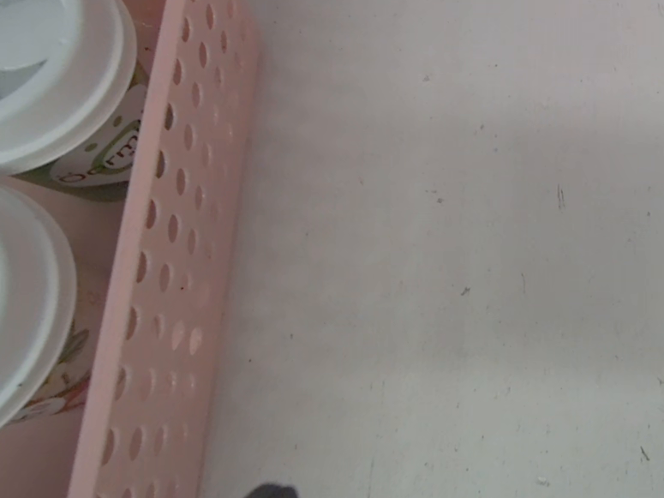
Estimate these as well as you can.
| depth reading for the spot at pixel [554, 361] | 23.1 cm |
| point-to-point distance the spot at pixel [554, 361]–the spot at pixel [469, 198] | 7.5 cm |
| lens-to-spot at pixel [469, 6] distance | 27.4 cm |
